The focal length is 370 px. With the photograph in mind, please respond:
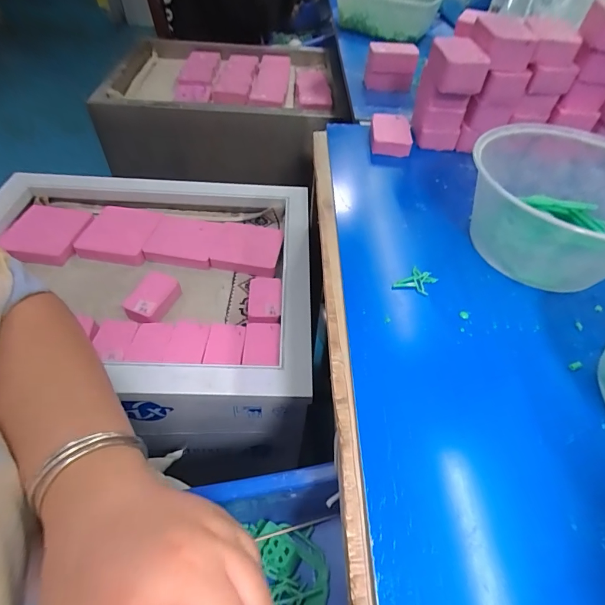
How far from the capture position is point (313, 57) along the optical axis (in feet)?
3.07

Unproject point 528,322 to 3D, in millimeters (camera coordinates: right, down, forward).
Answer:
(176, 16, 290)

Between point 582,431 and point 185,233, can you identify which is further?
point 185,233

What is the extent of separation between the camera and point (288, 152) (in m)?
0.78

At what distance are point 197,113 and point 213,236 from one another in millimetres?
266

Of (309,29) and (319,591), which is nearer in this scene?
(319,591)

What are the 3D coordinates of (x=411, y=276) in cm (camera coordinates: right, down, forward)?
(9.2, -2.1, 31.1)

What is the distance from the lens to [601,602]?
18.0 centimetres

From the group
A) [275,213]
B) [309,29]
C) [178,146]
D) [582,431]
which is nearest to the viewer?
[582,431]

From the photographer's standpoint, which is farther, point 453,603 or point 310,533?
point 310,533

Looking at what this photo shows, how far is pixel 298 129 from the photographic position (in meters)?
0.73

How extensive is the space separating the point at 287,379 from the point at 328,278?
0.15 metres

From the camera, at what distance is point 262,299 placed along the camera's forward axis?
531 millimetres

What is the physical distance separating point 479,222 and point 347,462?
0.787 feet

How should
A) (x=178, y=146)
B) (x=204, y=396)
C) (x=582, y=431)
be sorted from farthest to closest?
1. (x=178, y=146)
2. (x=204, y=396)
3. (x=582, y=431)

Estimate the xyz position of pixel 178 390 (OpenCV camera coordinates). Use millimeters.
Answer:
(-133, 95, 400)

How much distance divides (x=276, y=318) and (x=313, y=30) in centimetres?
113.8

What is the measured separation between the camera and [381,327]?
0.28m

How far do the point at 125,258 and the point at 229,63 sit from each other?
639mm

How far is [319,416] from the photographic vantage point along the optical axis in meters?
0.51

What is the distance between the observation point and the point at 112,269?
22.37 inches

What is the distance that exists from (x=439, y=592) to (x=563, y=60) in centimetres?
49.0

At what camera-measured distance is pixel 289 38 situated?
1.12 meters
